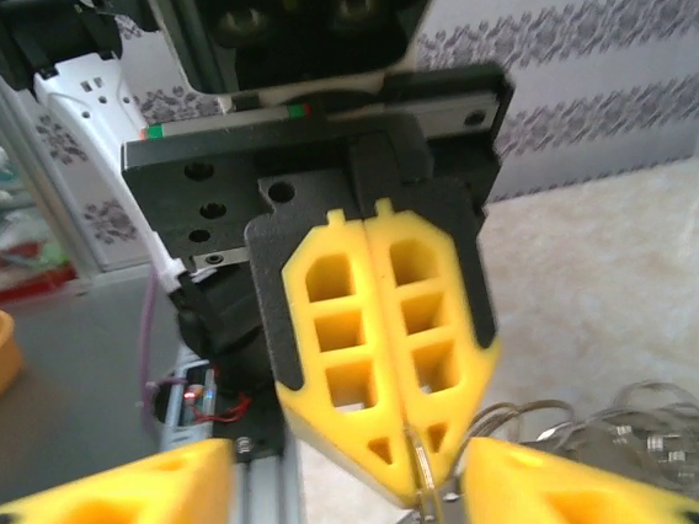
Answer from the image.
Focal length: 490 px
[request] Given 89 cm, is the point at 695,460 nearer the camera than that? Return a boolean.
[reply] True
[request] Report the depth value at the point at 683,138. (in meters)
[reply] About 0.801 m
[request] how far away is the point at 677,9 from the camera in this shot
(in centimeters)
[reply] About 68.7 cm
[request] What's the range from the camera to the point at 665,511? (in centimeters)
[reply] About 6.3 cm
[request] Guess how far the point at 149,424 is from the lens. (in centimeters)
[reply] About 47.4 cm
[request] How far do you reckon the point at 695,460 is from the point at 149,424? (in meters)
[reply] About 0.477 m
